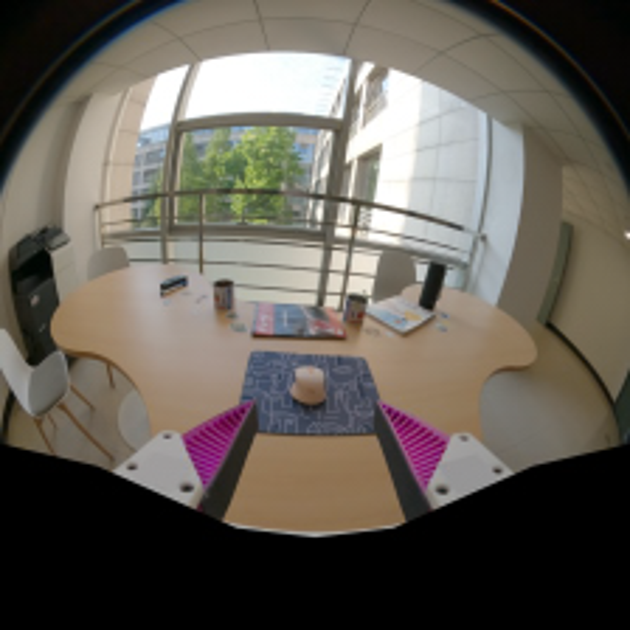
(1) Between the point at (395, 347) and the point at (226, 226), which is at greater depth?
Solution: point at (226, 226)
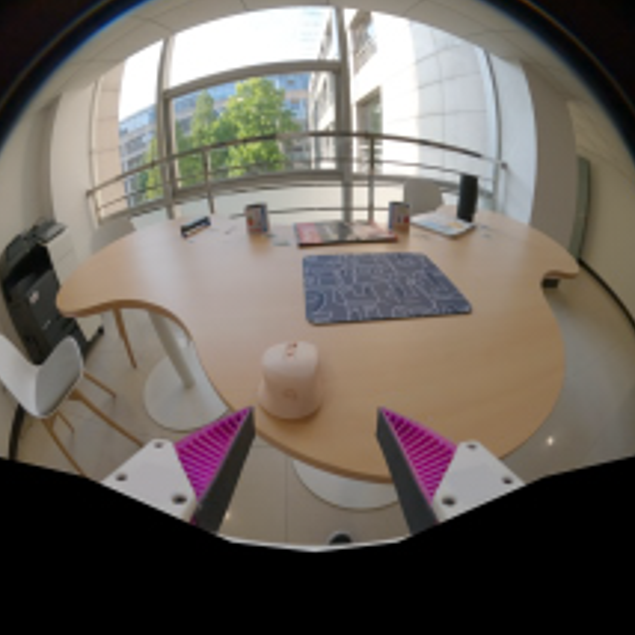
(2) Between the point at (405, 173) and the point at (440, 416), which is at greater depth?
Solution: point at (405, 173)
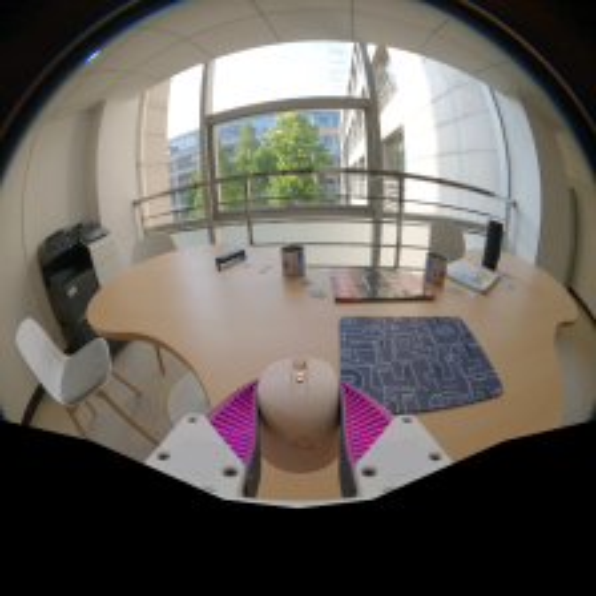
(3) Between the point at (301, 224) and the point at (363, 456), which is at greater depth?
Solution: point at (301, 224)
